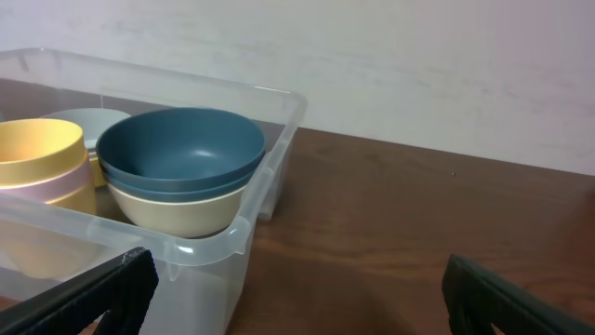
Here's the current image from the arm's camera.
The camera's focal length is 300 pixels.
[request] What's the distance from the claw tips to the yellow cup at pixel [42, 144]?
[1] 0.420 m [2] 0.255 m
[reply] [2] 0.255 m
